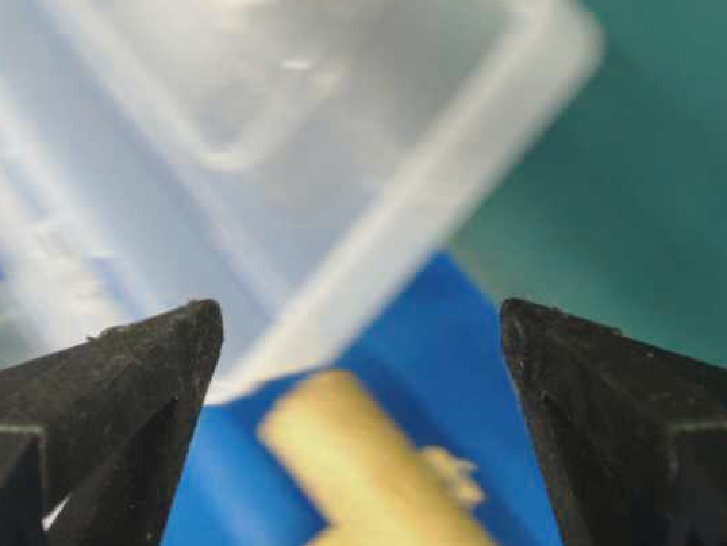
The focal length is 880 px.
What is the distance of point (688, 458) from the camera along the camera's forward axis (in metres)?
0.084

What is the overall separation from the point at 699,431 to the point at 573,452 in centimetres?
4.1

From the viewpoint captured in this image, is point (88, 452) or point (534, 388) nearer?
point (88, 452)

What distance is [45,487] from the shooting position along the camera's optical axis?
3.55 inches

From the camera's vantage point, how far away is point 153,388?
0.122 metres

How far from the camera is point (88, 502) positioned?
0.122 metres

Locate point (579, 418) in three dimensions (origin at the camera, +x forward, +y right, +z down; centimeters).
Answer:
(11.8, 2.9, 2.0)

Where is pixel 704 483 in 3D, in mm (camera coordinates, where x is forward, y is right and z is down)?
(81, 32, 19)

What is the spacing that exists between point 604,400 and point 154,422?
0.065 m

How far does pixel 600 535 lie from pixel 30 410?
0.074m

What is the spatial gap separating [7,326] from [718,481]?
35.4 cm

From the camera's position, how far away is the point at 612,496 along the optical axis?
12.1cm

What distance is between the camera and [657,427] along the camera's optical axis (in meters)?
0.091

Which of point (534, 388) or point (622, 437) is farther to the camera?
point (534, 388)

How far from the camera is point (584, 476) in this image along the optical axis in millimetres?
124

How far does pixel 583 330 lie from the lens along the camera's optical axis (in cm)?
12.9

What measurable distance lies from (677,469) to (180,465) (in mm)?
79

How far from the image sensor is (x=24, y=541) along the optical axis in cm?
8.7

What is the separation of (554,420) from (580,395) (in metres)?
0.017

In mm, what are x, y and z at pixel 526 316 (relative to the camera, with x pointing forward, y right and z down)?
(143, 27, 7)
